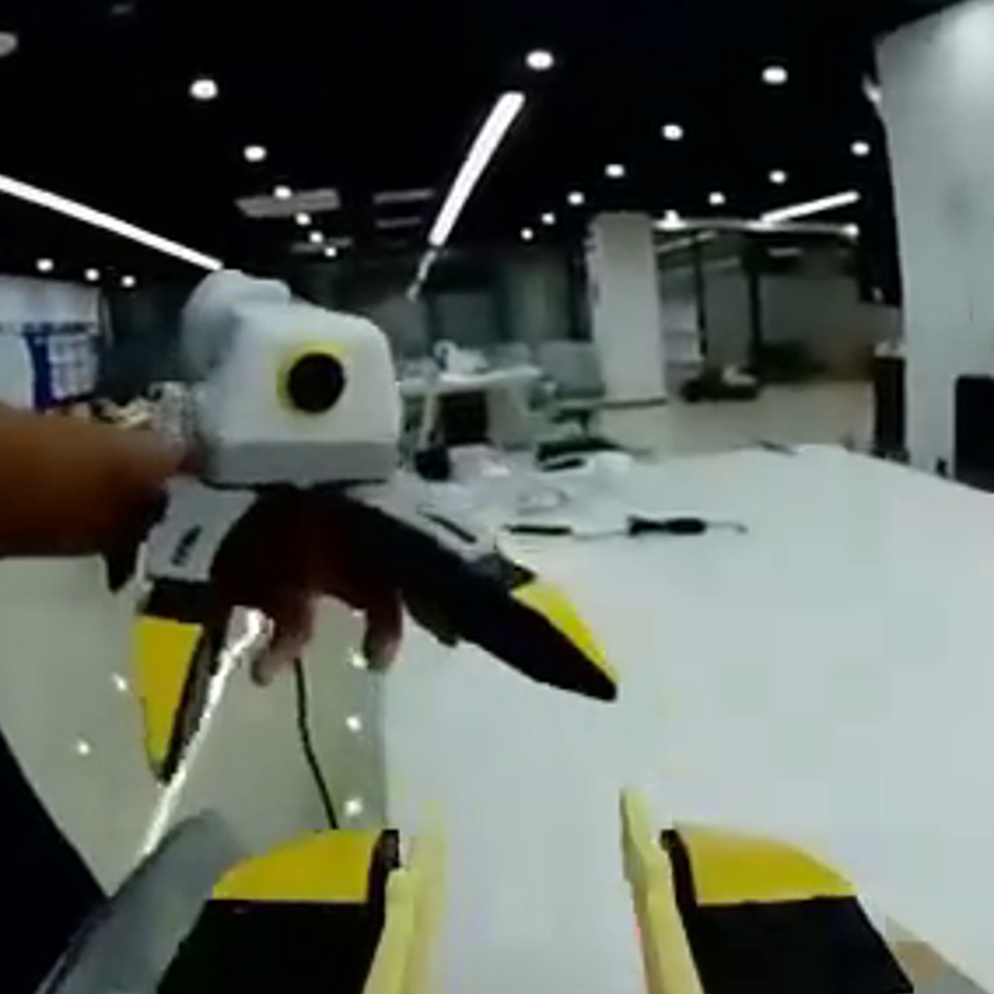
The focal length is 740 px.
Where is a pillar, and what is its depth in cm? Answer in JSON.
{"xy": [624, 246], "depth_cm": 615.5}
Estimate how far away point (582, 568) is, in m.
1.113
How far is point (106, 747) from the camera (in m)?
2.272
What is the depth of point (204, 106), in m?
3.614
